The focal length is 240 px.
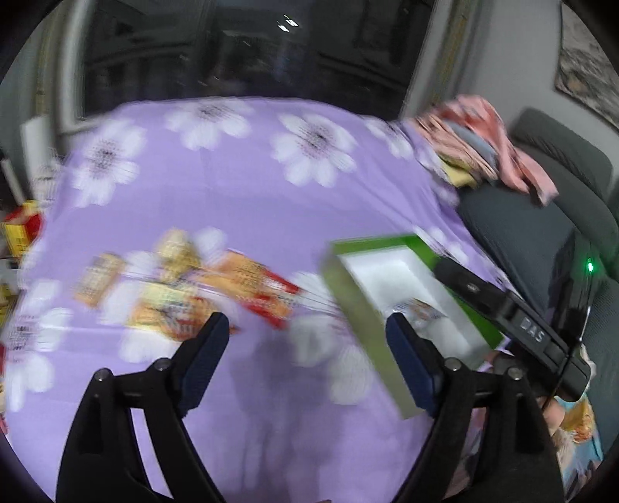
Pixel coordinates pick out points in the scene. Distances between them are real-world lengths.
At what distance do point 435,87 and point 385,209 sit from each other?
1.03 m

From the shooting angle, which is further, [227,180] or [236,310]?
[227,180]

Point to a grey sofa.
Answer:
(542, 217)

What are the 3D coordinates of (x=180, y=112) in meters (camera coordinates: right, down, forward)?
(-0.343, -0.372, 0.476)

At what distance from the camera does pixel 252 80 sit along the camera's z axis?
96.0 cm

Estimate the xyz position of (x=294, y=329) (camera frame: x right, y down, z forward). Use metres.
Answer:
(-0.022, 0.102, 0.311)

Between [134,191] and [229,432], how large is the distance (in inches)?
20.87

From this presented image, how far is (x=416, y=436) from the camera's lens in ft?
0.69

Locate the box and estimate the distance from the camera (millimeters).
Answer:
(348, 294), 325 millimeters

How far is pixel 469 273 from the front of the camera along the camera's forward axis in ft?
0.43

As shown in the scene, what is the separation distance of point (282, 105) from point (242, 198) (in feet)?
1.12

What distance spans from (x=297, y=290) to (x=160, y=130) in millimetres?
521

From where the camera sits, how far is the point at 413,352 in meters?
0.08

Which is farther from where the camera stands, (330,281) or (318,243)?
(318,243)

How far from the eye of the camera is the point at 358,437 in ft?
0.69

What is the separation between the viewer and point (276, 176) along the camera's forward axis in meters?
0.57

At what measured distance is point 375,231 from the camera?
54.3 centimetres

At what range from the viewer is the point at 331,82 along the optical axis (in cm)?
106.9

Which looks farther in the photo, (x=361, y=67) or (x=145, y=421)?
(x=361, y=67)
